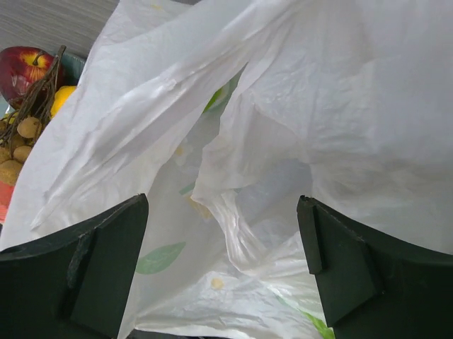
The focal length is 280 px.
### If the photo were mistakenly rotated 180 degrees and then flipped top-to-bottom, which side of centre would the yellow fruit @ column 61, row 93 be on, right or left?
right

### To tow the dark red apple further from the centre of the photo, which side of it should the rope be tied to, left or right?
left

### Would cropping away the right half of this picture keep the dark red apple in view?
yes

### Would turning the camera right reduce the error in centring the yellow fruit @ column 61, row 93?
no

